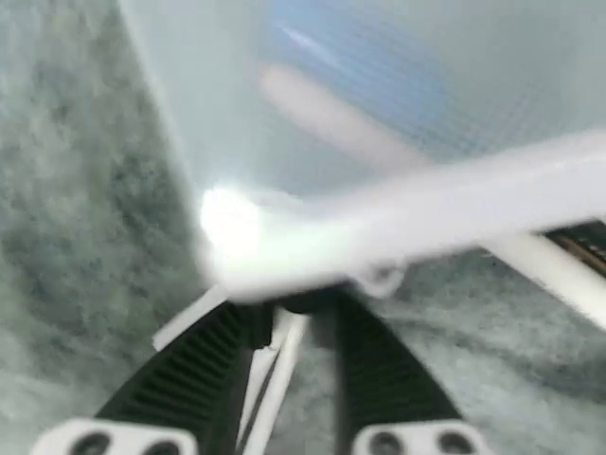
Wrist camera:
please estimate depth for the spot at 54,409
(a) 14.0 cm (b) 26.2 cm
(a)
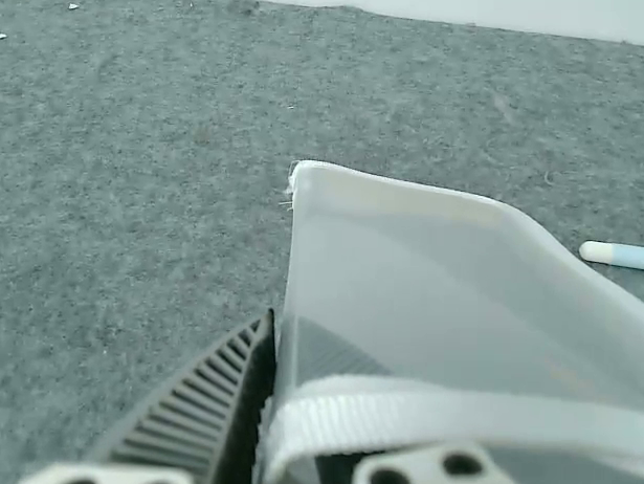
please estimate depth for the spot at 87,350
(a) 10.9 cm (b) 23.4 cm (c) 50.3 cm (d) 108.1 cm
(b)
